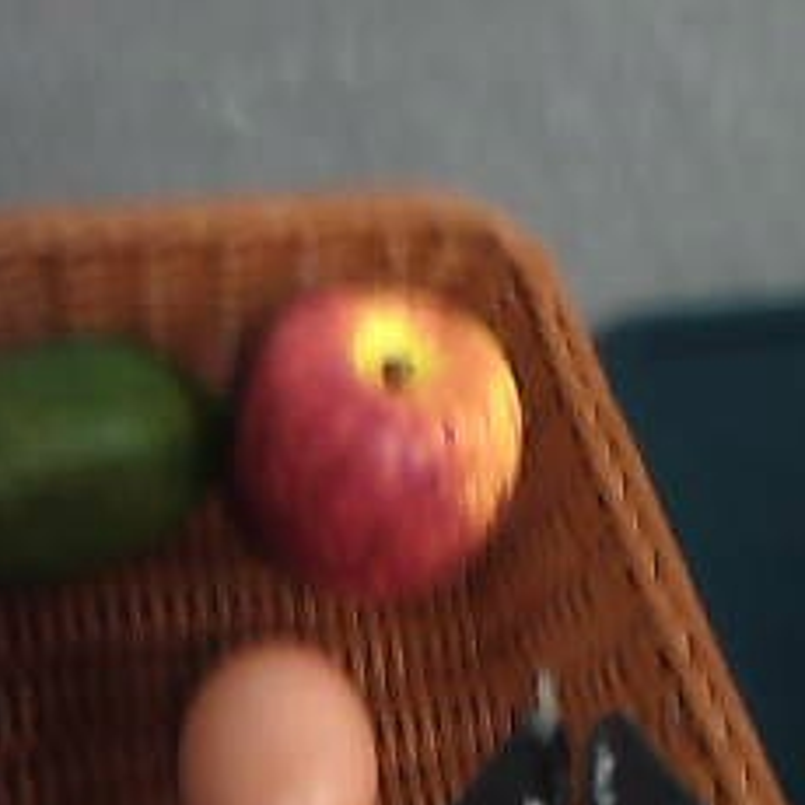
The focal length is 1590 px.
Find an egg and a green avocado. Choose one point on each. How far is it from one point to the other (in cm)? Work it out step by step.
Egg: at (274, 754), depth ≈ 34.4 cm
Green avocado: at (47, 460), depth ≈ 35.7 cm
Difference in the image plane ≈ 8.3 cm
Depth difference = 35.7 - 34.4 = 1.3 cm
Straight-line distance = sqrt(difference in the image plane^2 + depth difference^2) = sqrt(8.3^2 + 1.3^2) = 8.4 cm
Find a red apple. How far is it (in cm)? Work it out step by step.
Location: (376, 449)
Opposite edges: (378, 288), (378, 596)
Size in pixels = 596 - 288 = 308 px
Actual size ≈ 7.6 cm
Depth = focal length * actual size / size in pixels = 1590 * 7.6 / 308 = 39.2 cm
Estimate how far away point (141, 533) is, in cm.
37.9
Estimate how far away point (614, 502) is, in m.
0.392
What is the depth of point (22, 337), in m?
0.406
